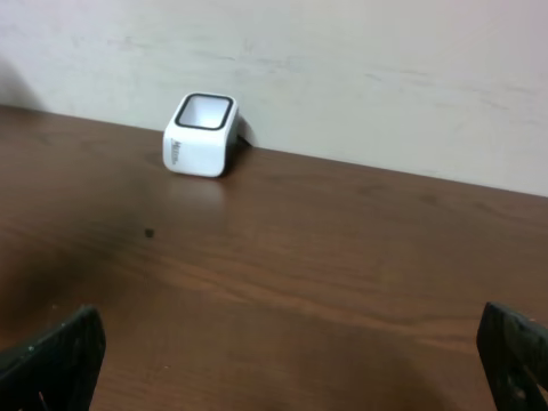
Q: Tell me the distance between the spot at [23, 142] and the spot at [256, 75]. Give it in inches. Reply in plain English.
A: The distance of the spot at [23, 142] from the spot at [256, 75] is about 14.8 in.
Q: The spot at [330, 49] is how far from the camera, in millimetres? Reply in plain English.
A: Looking through the camera, the spot at [330, 49] is about 523 mm away.
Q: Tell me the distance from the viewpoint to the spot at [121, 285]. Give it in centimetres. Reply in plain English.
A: The depth of the spot at [121, 285] is 33.4 cm.
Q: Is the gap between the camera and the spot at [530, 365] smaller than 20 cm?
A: yes
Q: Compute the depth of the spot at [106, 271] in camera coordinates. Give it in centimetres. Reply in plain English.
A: The z-distance from the camera to the spot at [106, 271] is 35.1 cm.
